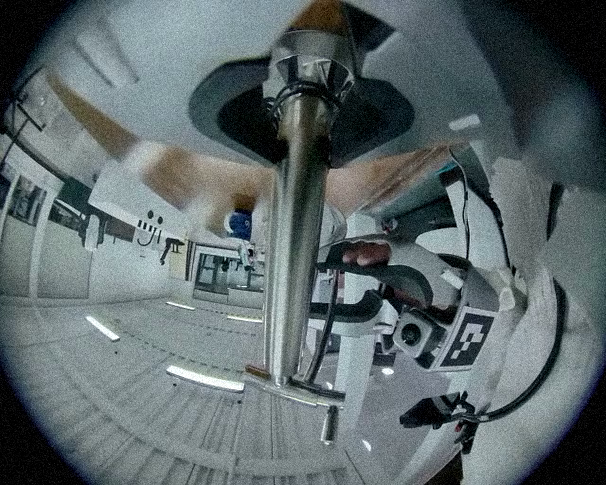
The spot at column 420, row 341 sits 3.2 inches from the camera.
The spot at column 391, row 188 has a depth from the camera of 10.0 inches.
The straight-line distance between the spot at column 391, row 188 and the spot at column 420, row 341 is 10.5 inches.
